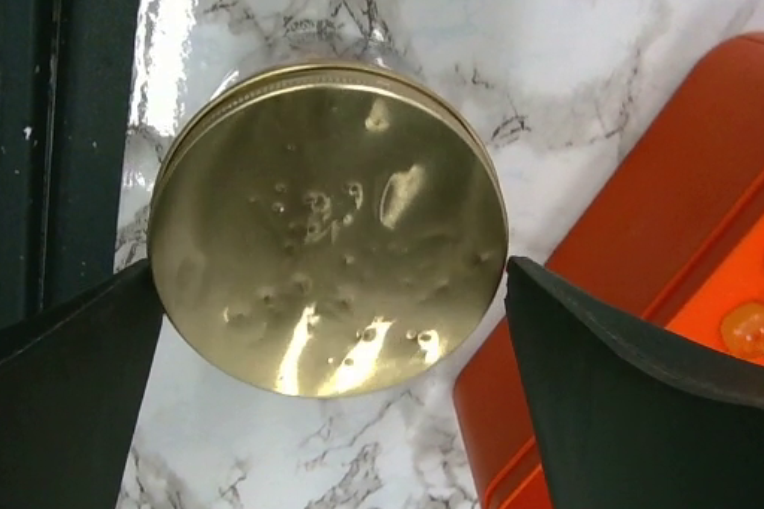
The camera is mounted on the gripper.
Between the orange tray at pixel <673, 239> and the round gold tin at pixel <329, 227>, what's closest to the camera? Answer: The round gold tin.
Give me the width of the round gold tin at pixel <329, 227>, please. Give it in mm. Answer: About 79 mm across.
